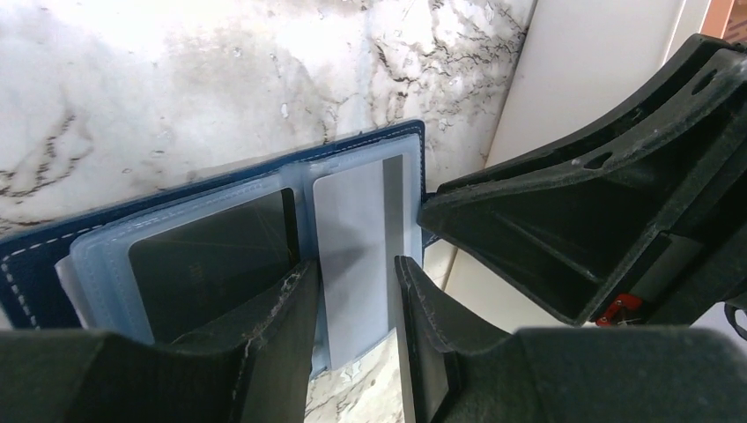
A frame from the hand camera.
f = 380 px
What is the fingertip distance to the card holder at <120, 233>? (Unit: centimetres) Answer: Looks like 8.0 cm.
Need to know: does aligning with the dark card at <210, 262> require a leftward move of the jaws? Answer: Yes.
